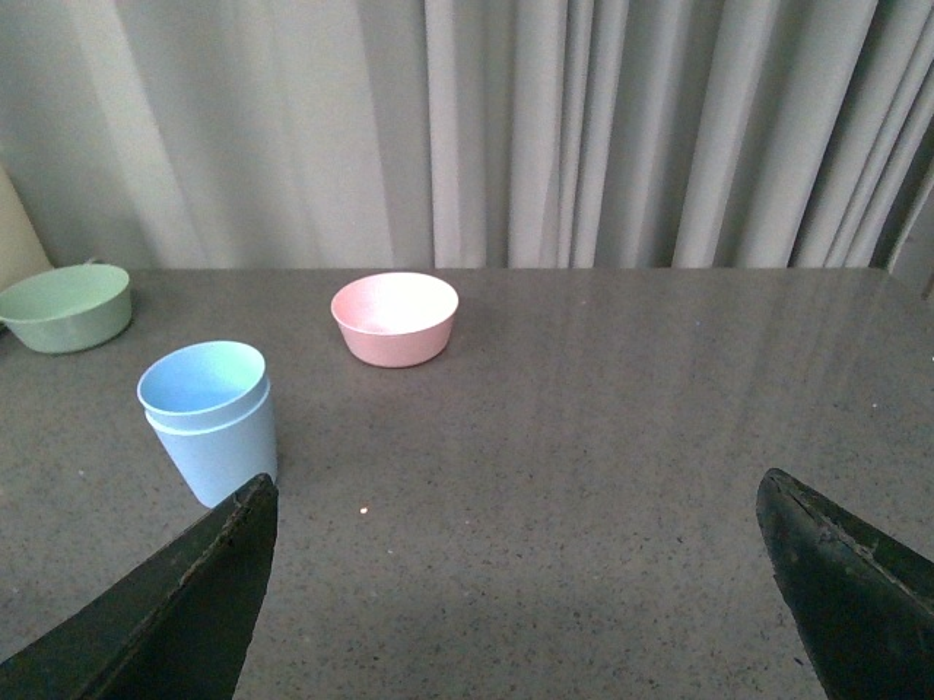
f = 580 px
the blue cups forward separation from the jaw tips along the tool axis (inches): 8.1
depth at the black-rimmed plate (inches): Not in view.
